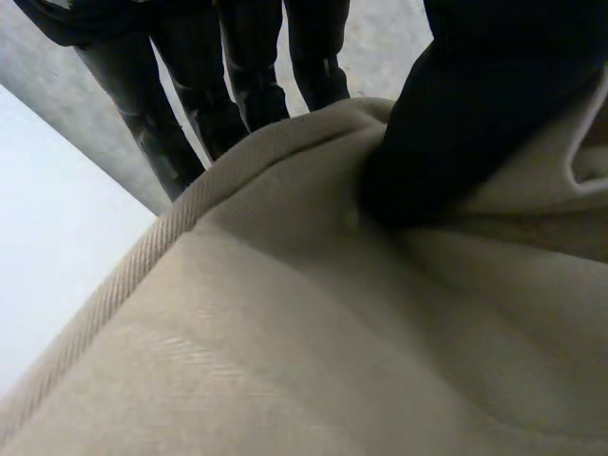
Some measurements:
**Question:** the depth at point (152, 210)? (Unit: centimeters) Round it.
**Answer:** 48cm

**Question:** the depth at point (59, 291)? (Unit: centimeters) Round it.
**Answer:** 42cm

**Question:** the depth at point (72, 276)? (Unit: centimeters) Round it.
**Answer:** 43cm

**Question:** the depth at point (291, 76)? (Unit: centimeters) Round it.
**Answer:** 46cm

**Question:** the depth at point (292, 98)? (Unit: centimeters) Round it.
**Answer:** 46cm

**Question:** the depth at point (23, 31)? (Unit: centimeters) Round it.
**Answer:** 43cm

